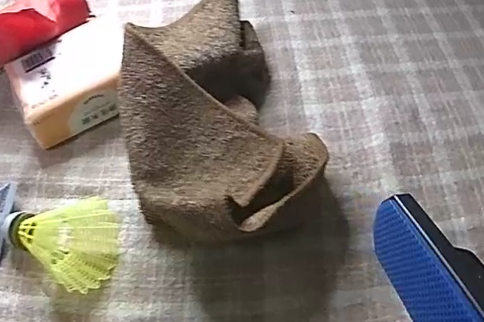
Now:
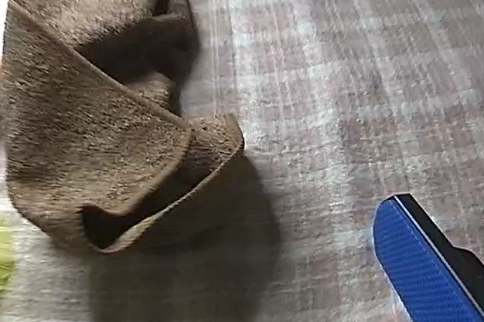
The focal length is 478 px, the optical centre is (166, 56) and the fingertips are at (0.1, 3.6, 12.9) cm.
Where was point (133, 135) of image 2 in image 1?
[236, 146]
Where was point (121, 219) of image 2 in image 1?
[244, 210]
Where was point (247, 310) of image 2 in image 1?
[327, 288]
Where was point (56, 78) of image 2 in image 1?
[172, 95]
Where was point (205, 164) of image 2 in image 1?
[293, 171]
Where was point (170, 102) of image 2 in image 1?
[257, 122]
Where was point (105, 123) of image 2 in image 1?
[212, 135]
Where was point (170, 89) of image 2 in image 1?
[255, 111]
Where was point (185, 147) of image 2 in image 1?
[278, 157]
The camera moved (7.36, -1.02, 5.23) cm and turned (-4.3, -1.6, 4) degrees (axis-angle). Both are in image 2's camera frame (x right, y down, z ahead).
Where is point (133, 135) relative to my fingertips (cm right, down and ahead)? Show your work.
Match in image 1: (236, 146)
Lens distortion: small
Corrected for the turn = (236, 146) rotated by (4.3, 1.6, -4) degrees = (254, 104)
Parallax in x = 254 - 133 = 121 px
Pixels from centre = 254 - 166 = 88 px
Depth = (focal length × move right - pixels from centre × move ahead) / parallax = (478 × 7.36 - 88 × 5.23) / 121 = (3518.08 - 460.24) / 121 = 3057.84 / 121 = 25.3 cm
Right of the camera = (x - centre x) × depth / focal length = (133 - 166) × 25.3 / 478 = -1.7 cm
Down from the camera = (y - centre y) × depth / focal length = (135 - 56) × 25.3 / 478 = 4.2 cm
From the fingertips = (right, down, depth) - fingertips = (-1.7, 4.2, 25.3) - (0.1, 3.6, 12.9) = (-1.8, 0.6, 12.4) cm
Between the fingers? no
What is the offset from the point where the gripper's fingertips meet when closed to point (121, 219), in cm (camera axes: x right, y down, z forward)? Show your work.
Match in image 1: (244, 210)
Lens distortion: small
Corrected for the turn = (244, 210) rotated by (4.3, 1.6, -4) degrees = (265, 166)
Parallax in x = 265 - 121 = 144 px
Pixels from centre = 265 - 166 = 99 px
Depth = (focal length × move right - pixels from centre × move ahead) / parallax = (478 × 7.36 - 99 × 5.23) / 144 = (3518.08 - 517.77) / 144 = 3000.31 / 144 = 20.8 cm
Right of the camera ≈ -2.0 cm
Down from the camera ≈ 7.4 cm
From the fingertips = (right, down, depth) - fingertips = (-2.0, 7.4, 20.8) - (0.1, 3.6, 12.9) = (-2.1, 3.8, 7.9) cm
Between the fingers? no
